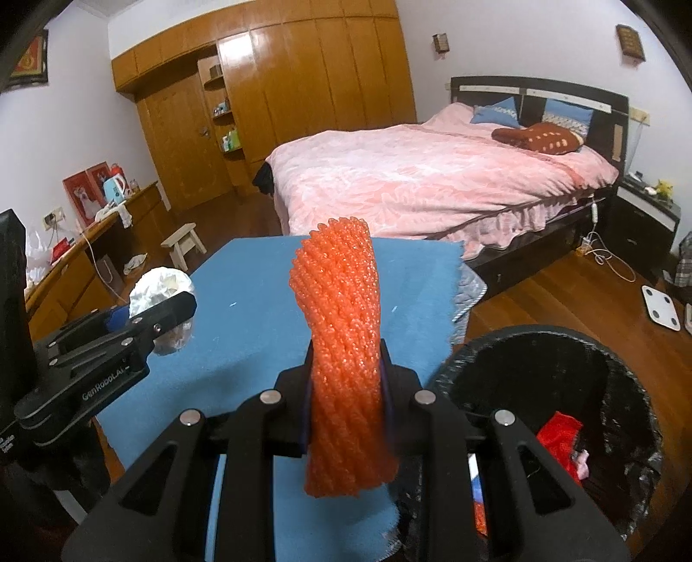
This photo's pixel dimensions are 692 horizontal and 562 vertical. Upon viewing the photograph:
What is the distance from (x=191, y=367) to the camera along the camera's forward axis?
34.9 cm

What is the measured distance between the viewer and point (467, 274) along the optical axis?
0.522 metres

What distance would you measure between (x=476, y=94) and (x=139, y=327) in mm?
2864

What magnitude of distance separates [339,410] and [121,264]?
76.55 inches

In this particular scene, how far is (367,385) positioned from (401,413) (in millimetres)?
19

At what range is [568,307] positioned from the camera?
84.8 centimetres

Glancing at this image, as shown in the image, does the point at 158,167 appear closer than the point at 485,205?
No

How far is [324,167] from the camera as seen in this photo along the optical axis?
0.864 meters

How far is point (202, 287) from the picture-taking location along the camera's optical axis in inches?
20.73

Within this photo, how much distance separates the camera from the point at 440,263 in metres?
0.444

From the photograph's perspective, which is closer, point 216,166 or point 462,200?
point 462,200

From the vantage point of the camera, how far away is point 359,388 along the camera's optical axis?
0.087 m

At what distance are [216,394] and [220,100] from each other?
11.001 ft

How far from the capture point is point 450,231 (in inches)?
29.52

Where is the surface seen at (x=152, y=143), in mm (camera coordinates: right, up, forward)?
(-2628, 1894, 2488)

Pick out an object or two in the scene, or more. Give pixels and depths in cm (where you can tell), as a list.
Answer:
- orange foam net sleeve (342, 337)
- black bin (606, 368)
- white scale (662, 307)
- paper ball (160, 283): 14.7 cm

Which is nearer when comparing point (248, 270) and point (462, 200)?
point (248, 270)

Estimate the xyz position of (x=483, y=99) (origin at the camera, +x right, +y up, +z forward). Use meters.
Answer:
(1.273, 1.714, 1.780)
